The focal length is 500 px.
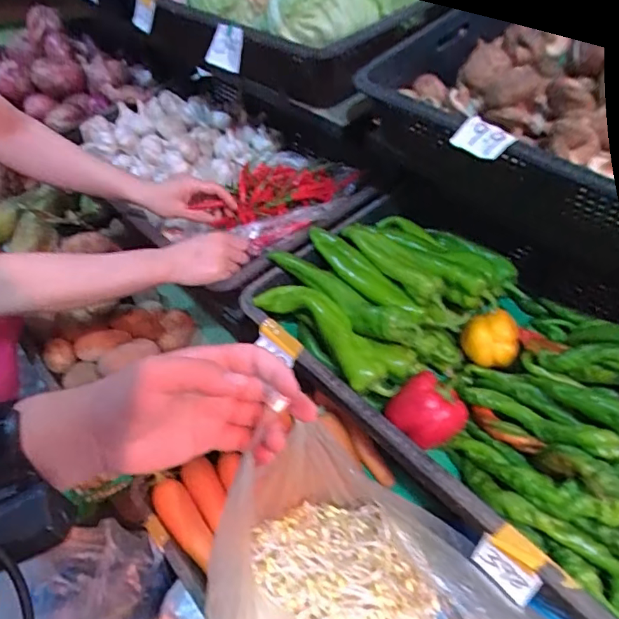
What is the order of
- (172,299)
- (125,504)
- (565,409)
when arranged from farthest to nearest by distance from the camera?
(125,504) > (172,299) > (565,409)

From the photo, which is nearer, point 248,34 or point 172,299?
point 248,34

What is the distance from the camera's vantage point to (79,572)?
1071 mm

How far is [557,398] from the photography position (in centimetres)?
51.1

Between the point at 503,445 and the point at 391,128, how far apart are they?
425mm

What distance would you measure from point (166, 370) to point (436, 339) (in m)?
0.413

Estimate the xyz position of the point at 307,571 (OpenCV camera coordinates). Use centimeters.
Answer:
(-0.2, 29.7, 56.2)

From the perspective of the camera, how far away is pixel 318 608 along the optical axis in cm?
52.0

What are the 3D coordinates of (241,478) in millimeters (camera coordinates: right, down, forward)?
(-54, 134, 392)

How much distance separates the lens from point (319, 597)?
530 millimetres

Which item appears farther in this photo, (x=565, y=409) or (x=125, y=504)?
(x=125, y=504)

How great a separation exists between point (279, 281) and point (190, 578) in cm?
40.9

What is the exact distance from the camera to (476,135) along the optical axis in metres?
0.510

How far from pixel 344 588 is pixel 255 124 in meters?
0.765

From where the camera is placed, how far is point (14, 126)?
0.652m

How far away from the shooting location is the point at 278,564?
56.8 cm

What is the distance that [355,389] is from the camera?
0.562 metres

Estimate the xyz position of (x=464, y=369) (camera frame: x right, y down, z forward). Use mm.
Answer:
(194, 75, 620)

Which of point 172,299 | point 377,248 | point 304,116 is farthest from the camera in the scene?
point 172,299

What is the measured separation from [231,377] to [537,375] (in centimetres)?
38.9

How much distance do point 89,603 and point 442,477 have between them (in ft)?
2.931

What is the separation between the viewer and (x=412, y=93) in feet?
2.077

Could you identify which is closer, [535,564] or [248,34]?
[535,564]
